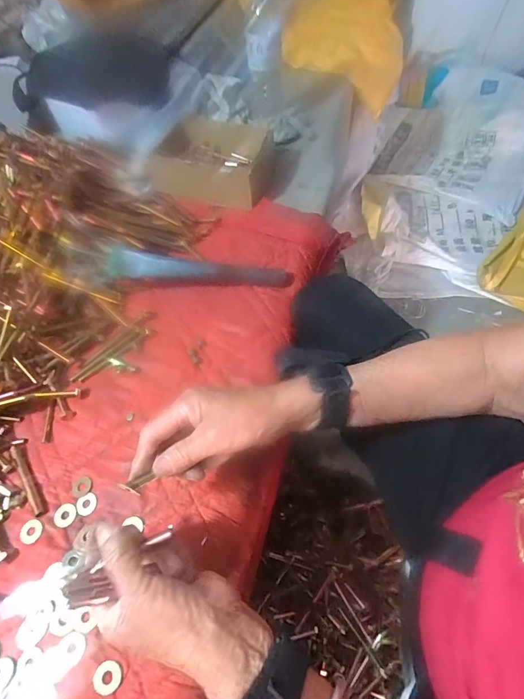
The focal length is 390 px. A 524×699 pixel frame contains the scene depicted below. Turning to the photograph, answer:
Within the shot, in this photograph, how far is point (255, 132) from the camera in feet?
2.29

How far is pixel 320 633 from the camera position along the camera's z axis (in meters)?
0.57

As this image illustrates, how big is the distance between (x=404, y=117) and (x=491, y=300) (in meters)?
0.71

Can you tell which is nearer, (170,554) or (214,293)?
(170,554)

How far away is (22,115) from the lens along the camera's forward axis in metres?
0.84

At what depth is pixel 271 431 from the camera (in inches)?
12.34

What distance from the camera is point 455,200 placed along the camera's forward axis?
116.2 cm

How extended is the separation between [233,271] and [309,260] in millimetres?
120

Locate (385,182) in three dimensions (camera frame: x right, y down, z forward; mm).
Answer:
(414, -559, 1297)

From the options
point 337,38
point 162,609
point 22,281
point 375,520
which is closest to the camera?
point 162,609

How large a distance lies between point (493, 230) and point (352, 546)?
3.157ft

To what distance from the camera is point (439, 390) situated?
1.122 ft

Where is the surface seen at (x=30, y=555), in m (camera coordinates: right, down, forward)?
(-0.225, 0.199, 0.372)

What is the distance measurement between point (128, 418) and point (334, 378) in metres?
0.25

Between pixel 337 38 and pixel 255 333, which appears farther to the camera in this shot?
pixel 337 38

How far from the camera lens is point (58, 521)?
38.7cm

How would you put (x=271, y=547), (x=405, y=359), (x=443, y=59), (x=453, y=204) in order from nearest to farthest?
1. (x=405, y=359)
2. (x=271, y=547)
3. (x=453, y=204)
4. (x=443, y=59)

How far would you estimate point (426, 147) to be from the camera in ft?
4.32

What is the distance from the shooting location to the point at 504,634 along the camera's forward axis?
24.8 cm

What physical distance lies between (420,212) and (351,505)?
88.8cm

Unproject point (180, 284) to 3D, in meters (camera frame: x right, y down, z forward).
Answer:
(-0.114, -0.091, 0.542)

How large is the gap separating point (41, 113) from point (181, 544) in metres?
0.95

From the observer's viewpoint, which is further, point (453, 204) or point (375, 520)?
point (453, 204)
